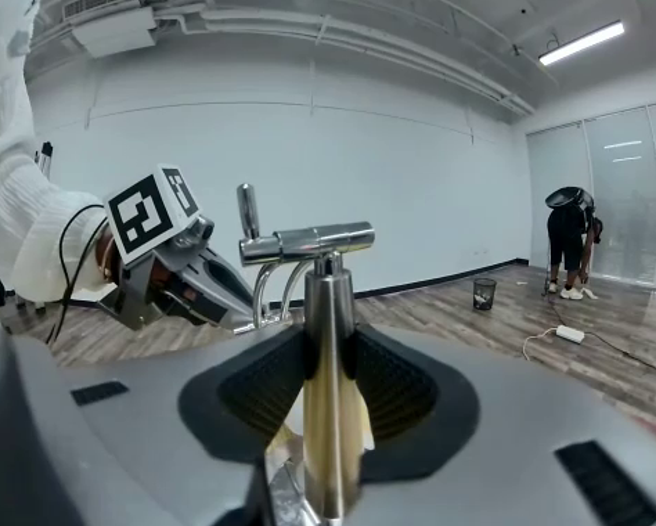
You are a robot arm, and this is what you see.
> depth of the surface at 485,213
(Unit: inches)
112.5 inches
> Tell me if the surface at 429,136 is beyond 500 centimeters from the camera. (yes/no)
no
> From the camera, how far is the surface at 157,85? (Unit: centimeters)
143.8 centimeters
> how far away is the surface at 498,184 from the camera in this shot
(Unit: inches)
112.5 inches
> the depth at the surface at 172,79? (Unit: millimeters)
1471 millimeters
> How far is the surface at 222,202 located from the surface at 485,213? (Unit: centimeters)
378.3 centimeters
